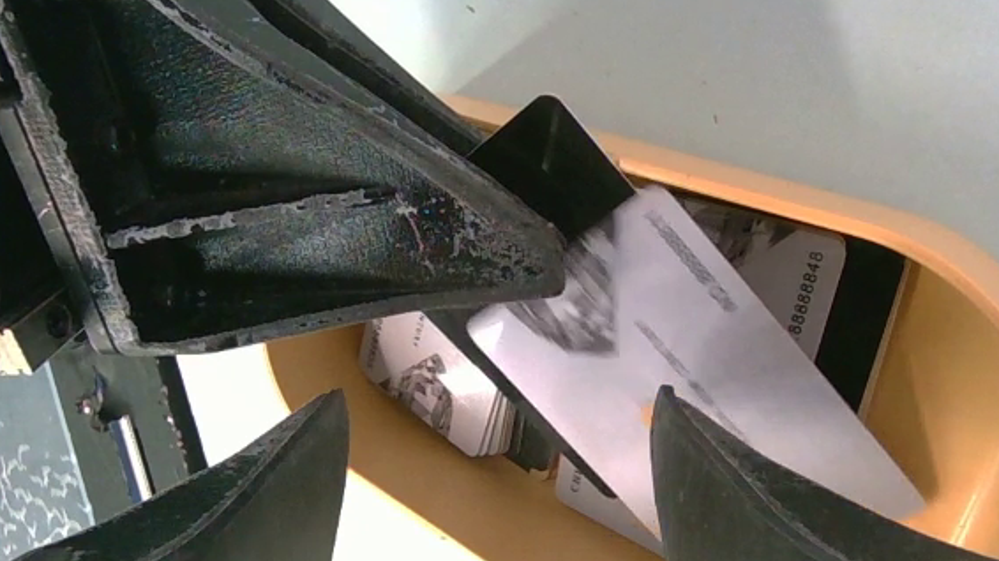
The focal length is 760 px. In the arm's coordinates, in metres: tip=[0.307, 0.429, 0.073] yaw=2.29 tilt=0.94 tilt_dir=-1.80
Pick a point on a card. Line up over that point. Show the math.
Card: pixel (657, 321)
Going straight down, the gripper lands at: (549, 390)
Gap right in the picture ~ 0.022 m
Gap up in the picture ~ 0.016 m
Picture right, in the arm's axes = (cos(yaw), sin(yaw)) = (cos(2.29), sin(2.29)) = (-0.659, 0.752)
Picture up, in the arm's axes = (-sin(yaw), cos(yaw)) = (-0.752, -0.659)
Move = gap right * picture right + gap up * picture up = 0.022 * (-0.659, 0.752) + 0.016 * (-0.752, -0.659) = (-0.027, 0.006) m
Goal = tip + move = (0.307, 0.429) + (-0.027, 0.006) = (0.280, 0.435) m
Distance to move = sqrt((-0.027)**2 + 0.006**2) = 0.028 m
Lined up before moving (within 0.02 m)? 0.028 >= 0.02, so no
